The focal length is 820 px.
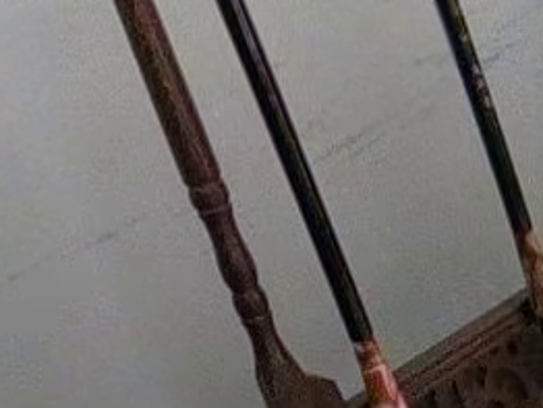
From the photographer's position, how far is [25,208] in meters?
0.39

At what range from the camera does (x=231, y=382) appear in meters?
0.45

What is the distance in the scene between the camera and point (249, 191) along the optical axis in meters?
0.44

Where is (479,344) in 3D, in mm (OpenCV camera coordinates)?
(74, 51, 299)

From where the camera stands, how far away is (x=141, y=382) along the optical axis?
16.83 inches

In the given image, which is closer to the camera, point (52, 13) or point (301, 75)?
point (52, 13)

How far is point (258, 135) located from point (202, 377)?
0.13 metres

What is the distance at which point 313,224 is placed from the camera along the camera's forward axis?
285 mm

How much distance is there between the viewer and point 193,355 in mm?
438

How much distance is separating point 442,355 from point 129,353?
7.33 inches

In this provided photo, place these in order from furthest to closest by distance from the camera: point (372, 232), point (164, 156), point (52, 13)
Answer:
point (372, 232) > point (164, 156) > point (52, 13)

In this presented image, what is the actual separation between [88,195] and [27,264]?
0.04 meters

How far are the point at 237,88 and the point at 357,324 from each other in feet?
0.60

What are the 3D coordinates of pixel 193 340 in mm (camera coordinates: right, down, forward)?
(-42, 74, 437)

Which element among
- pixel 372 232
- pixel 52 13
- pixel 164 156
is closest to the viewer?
pixel 52 13

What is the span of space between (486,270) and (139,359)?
8.73 inches

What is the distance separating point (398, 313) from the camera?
1.607 ft

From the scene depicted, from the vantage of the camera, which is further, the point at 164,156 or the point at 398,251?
the point at 398,251

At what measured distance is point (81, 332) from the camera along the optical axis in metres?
0.41

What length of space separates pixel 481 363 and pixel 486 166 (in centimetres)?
22.6

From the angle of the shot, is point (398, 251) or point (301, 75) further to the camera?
point (398, 251)

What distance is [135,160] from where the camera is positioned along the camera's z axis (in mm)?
412

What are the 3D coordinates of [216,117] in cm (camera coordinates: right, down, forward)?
(-2.9, -4.5, 42.8)
